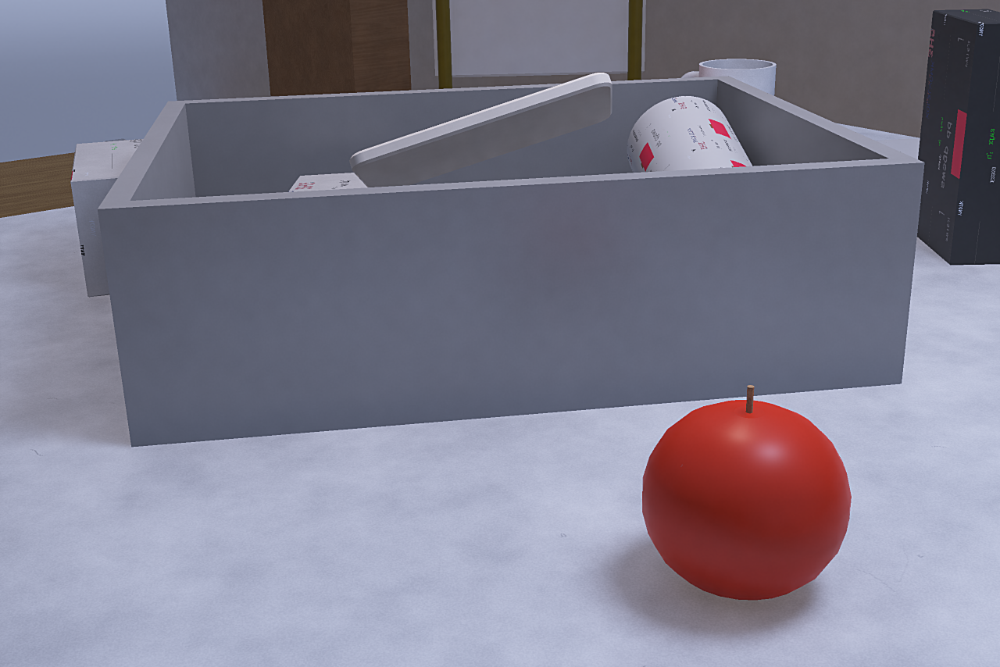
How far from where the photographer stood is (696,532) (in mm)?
424

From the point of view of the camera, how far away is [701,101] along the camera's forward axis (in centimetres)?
80.0

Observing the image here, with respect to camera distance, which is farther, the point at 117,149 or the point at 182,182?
the point at 117,149

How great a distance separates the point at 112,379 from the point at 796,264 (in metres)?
0.378

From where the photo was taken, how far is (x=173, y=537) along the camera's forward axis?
505 millimetres

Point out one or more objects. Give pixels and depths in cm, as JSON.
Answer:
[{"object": "phone", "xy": [487, 133], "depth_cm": 66.2}]

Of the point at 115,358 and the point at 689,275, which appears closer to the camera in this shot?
the point at 689,275

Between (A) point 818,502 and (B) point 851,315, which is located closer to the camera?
(A) point 818,502

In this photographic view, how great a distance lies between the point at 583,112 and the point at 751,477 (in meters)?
0.317

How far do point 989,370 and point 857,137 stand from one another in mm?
146

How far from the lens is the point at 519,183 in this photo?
57.6 centimetres

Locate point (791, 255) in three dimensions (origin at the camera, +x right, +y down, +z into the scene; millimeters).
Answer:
(147, -40, 606)

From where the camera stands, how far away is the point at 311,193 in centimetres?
56.7

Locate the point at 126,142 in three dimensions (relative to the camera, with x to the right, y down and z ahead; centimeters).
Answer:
(-27.9, -14.3, 89.6)

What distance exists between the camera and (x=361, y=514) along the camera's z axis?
52.1 centimetres

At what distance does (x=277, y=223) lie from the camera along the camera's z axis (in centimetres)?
56.2

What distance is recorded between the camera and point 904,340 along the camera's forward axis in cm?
63.3

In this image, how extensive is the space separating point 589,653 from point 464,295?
0.709 ft
